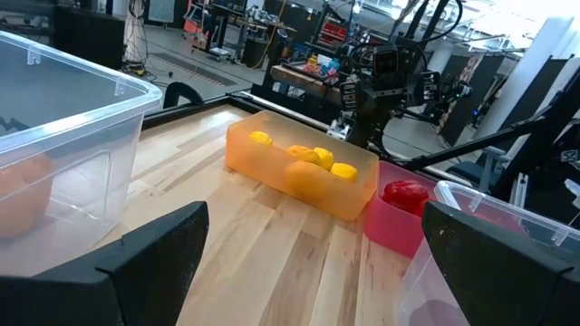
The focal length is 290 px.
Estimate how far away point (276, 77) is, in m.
1.824
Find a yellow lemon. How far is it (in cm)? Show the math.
Pixel: (327, 158)
Edges: (321, 147), (330, 168)
Apparent span = sqrt((330 - 321)^2 + (168 - 147)^2) = 23 px
Actual span: about 4.5 cm
Distance from the camera = focal length * actual span / apparent span = 290 * 4.5 / 23 = 56.7 cm
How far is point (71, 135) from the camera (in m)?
0.175
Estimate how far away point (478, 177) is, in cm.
214.9
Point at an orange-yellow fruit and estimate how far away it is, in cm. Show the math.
Pixel: (306, 182)
Edges: (302, 161), (312, 200)
Apparent span = sqrt((312 - 302)^2 + (200 - 161)^2) = 40 px
Actual span: about 6.4 cm
Distance from the camera = focal length * actual span / apparent span = 290 * 6.4 / 40 = 46.4 cm
